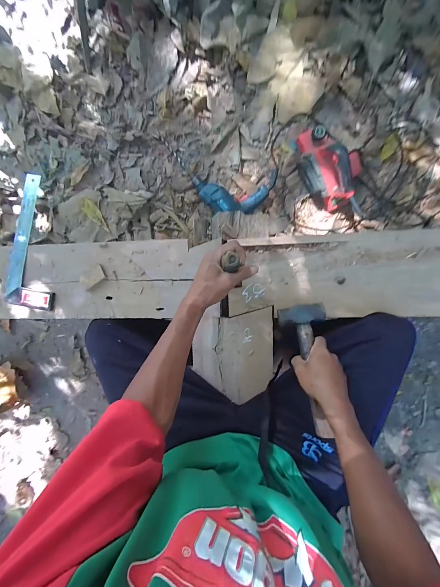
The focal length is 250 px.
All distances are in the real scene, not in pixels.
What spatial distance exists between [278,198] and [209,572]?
0.88 m

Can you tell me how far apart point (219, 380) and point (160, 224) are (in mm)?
610

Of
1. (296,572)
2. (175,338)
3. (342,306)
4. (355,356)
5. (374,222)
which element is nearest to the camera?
(296,572)

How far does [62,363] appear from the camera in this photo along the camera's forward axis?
3.297 ft

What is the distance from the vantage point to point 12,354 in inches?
39.71

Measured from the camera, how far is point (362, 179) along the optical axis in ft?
2.70

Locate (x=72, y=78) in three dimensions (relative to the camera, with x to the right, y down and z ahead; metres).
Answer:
(-0.515, -0.752, 0.890)

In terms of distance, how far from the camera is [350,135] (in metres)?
0.82

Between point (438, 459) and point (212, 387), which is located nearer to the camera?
point (212, 387)

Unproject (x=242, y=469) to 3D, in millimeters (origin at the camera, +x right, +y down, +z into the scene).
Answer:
(37, 281, 405)

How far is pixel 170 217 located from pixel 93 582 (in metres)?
0.88

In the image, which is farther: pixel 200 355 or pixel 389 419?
pixel 389 419

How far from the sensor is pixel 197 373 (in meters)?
0.55

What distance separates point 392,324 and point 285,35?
93.7cm

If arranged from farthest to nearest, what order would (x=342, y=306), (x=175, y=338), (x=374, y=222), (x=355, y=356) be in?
1. (x=374, y=222)
2. (x=342, y=306)
3. (x=355, y=356)
4. (x=175, y=338)

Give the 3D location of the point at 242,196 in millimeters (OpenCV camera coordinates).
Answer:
(76, -330, 862)

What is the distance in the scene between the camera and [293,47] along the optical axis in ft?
2.64

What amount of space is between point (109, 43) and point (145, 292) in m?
0.93

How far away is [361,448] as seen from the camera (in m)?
0.35

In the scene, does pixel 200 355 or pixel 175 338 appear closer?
pixel 175 338

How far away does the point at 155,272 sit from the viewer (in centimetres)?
55.2

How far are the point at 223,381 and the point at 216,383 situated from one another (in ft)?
0.05

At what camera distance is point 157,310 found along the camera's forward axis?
1.820 feet
